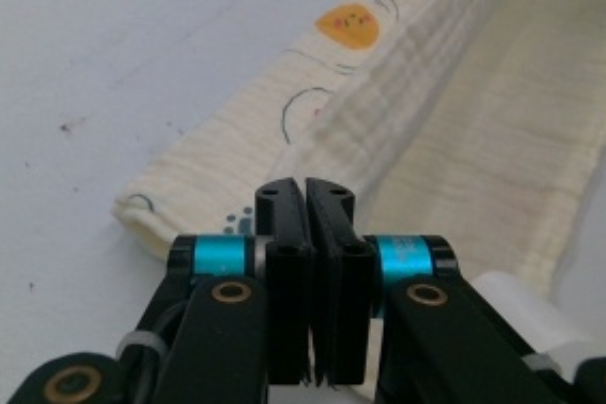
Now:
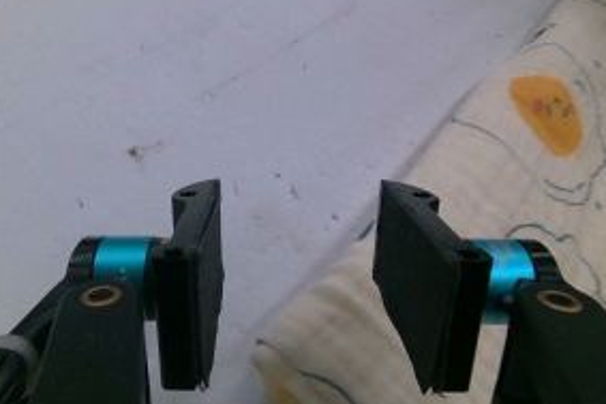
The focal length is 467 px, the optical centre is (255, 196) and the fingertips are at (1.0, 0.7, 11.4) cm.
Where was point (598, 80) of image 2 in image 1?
out of view
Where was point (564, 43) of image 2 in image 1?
out of view
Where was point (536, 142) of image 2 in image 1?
[336, 48]
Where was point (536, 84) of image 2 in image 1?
[337, 11]
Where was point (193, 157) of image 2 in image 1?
[107, 123]
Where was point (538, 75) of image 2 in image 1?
[340, 6]
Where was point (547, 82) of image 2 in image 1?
[347, 7]
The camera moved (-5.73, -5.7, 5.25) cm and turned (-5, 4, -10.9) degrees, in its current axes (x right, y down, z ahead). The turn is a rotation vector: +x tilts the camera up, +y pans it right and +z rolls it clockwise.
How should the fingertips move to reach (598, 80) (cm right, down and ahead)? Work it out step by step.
Same point in image 1: out of view, so can't triangulate
Depth by eye: about 21.3 cm
Right of the camera: about 15.9 cm
Down from the camera: about -5.4 cm
From the fingertips = (right, down, depth) - fingertips = (15.9, -5.4, 21.3) - (1.0, 0.7, 11.4) = (14.9, -6.1, 9.9) cm
Is that point where the fingertips would close? no
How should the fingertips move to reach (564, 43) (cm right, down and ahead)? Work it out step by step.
Same point in image 1: out of view, so can't triangulate
Depth by eye: about 21.5 cm
Right of the camera: about 14.4 cm
Down from the camera: about -7.2 cm
From the fingertips = (right, down, depth) - fingertips = (14.4, -7.2, 21.5) - (1.0, 0.7, 11.4) = (13.4, -7.9, 10.1) cm
Is that point where the fingertips would close? no
